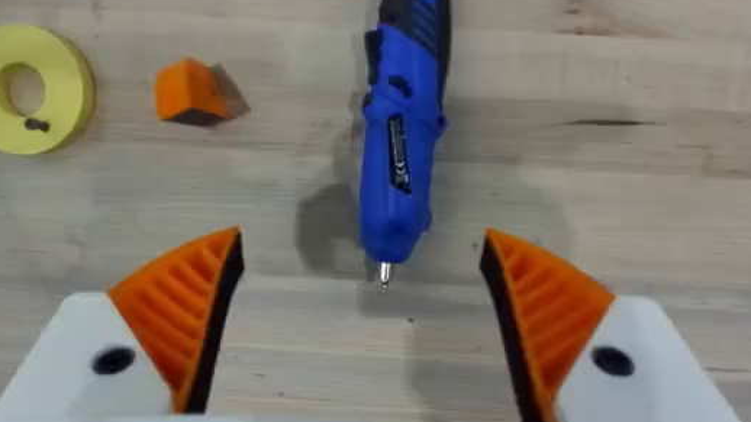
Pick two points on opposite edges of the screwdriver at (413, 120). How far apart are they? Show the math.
Real size ≈ 5.2 cm
Opposite edges: (365, 119), (444, 122)
Apparent size = sqrt((444 - 365)^2 + (122 - 119)^2) = 79 px
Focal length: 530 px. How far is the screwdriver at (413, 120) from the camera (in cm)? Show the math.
Depth = focal length * real size / apparent size = 530 * 5.2 / 79 = 34.9 cm
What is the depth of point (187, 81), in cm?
30.5
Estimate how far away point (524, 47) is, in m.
0.364
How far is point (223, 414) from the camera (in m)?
0.400
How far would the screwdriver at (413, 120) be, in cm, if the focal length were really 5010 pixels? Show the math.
Depth = focal length * real size / apparent size = 5010 * 5.2 / 79 = 329.8 cm
